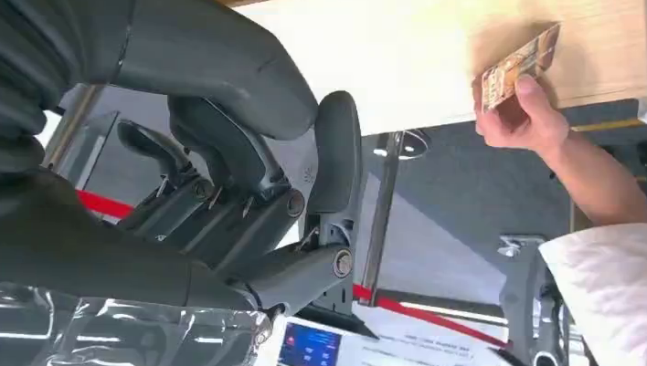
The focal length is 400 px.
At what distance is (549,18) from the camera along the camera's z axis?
352 mm

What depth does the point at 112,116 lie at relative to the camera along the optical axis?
2741mm

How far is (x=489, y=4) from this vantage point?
1.152 ft

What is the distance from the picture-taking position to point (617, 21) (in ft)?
1.114

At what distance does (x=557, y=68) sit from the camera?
0.409m

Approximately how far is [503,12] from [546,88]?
0.435 ft

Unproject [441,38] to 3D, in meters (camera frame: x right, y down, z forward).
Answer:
(0.121, -0.148, 0.404)

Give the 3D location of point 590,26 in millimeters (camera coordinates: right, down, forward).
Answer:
(237, -140, 349)

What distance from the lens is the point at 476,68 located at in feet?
1.436

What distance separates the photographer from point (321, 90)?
1.812ft

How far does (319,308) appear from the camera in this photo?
1.298 m

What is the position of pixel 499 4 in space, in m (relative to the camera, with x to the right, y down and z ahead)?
(0.155, -0.159, 0.348)

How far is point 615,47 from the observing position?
1.204 feet
